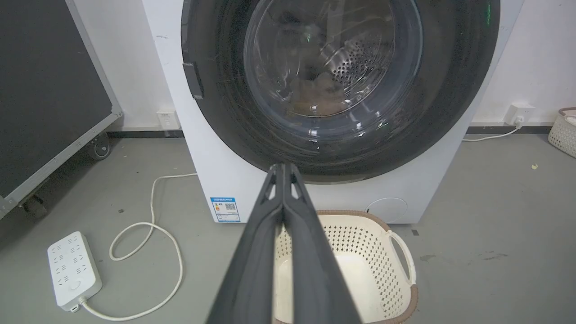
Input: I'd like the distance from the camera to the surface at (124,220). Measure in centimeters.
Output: 74.2
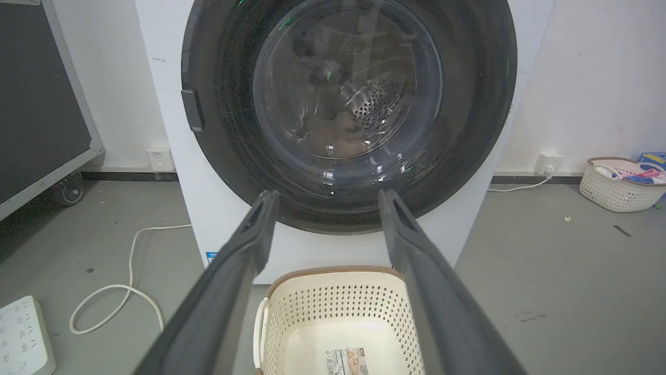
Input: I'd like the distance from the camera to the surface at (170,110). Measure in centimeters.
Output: 40.6
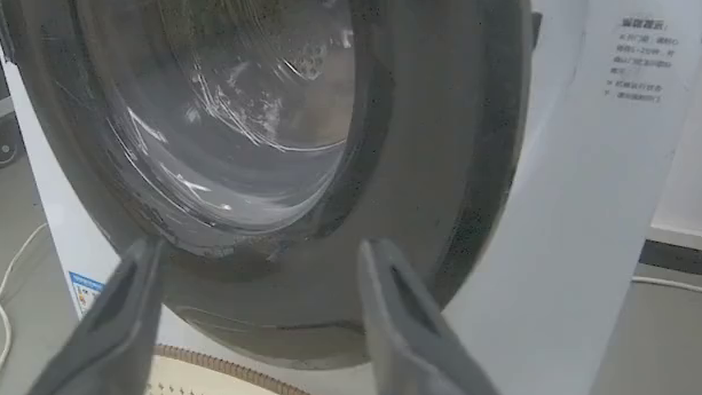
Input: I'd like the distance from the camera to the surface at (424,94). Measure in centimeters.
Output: 29.5
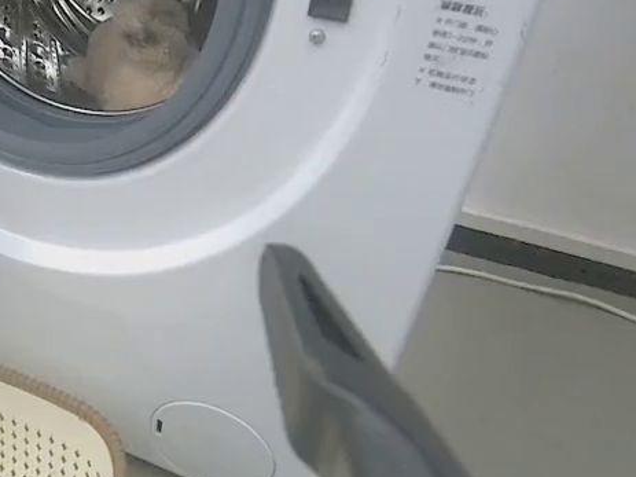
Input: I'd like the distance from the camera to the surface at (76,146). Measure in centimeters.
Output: 47.3
